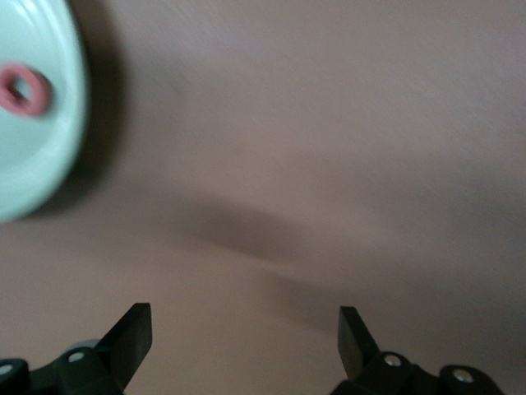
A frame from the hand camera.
Query: How much space is there between your fingertips and the mint green plate near <39, 32> in centimeters? Round it.
Result: 21 centimetres
